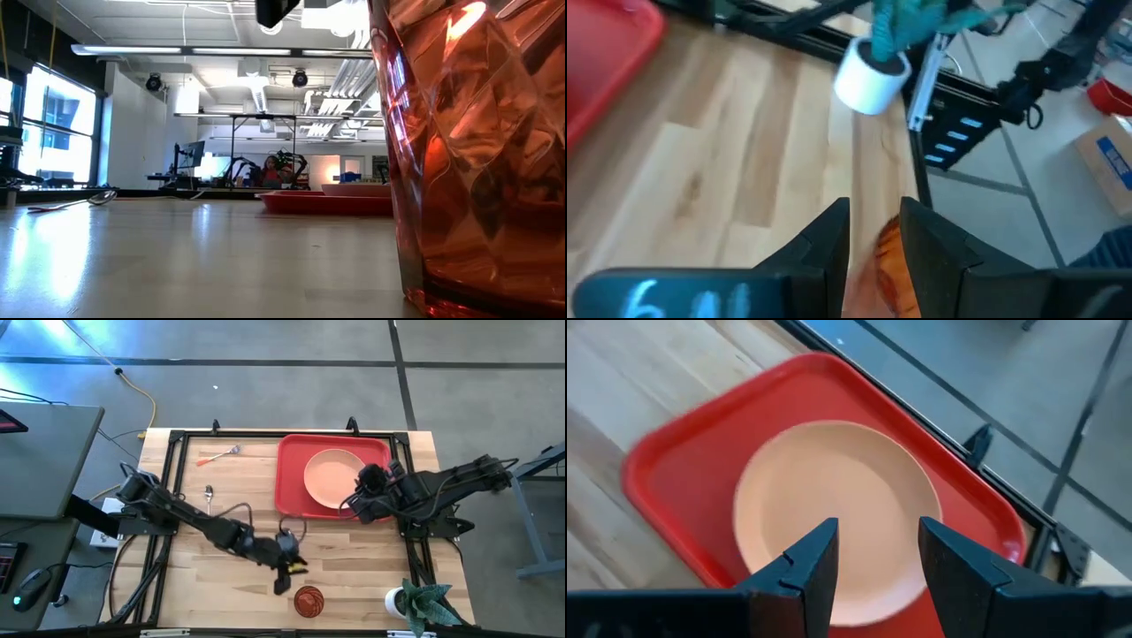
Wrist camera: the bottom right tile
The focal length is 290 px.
### is the plate at pixel [831, 504] left of the jaws
(yes/no)
Yes

### How far ahead of your fingertips is the plate at pixel [831, 504], counting only the way the gripper faces? Answer in a sentence.
In the pointing direction, the distance still to close between the jaws and the plate at pixel [831, 504] is 9.6in.

